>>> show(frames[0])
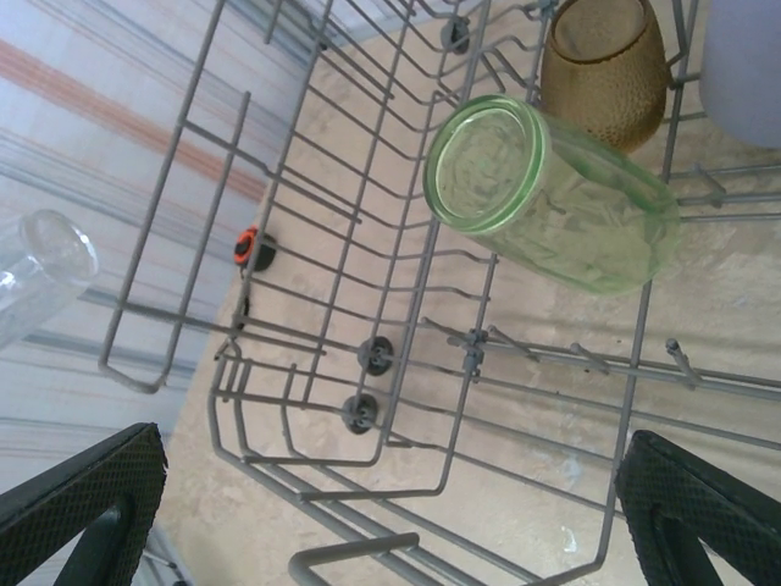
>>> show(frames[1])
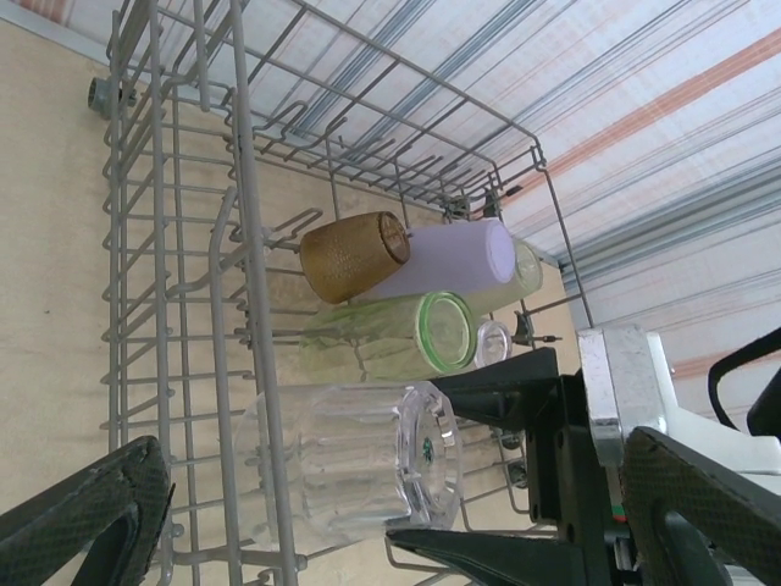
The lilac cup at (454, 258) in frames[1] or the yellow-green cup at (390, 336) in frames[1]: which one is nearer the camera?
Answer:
The yellow-green cup is closer.
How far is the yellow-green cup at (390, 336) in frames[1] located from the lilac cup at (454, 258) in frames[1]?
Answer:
Best guess: 0.126 m.
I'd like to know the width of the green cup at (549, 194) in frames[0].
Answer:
My estimate is 0.064 m.
